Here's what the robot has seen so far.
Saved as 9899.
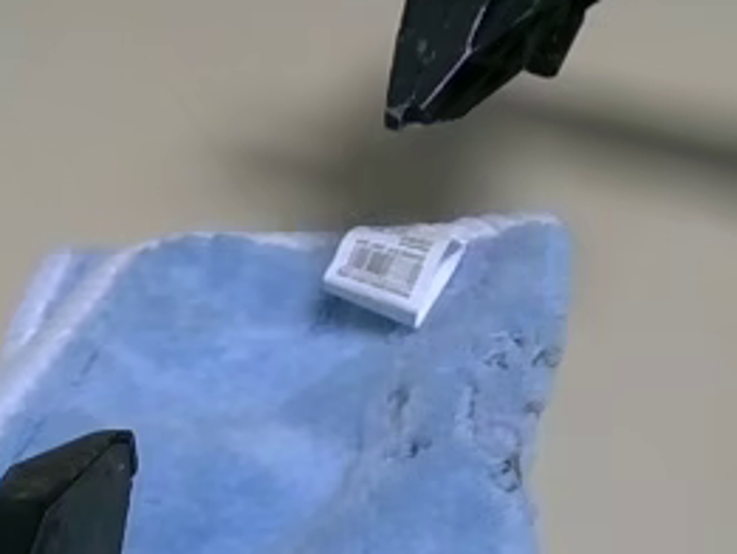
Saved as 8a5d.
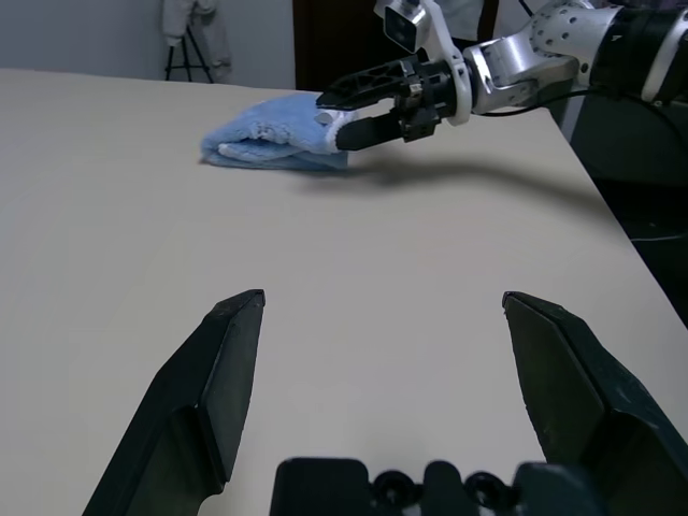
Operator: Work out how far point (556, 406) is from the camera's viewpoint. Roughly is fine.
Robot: 89 mm
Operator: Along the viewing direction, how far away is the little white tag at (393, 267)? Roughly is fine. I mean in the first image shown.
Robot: 290 mm
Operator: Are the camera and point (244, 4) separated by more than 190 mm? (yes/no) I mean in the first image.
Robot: Yes
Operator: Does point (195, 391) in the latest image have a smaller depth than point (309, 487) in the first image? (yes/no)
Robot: Yes
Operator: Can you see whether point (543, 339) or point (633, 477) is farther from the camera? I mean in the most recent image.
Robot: Point (543, 339)
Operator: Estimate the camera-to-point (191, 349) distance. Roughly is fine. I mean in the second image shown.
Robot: 86 mm
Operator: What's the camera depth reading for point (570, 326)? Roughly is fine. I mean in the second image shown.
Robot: 91 mm
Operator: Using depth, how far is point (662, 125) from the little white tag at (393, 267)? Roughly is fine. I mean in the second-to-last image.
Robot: 186 mm
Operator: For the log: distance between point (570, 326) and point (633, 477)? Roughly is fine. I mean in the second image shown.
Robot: 30 mm
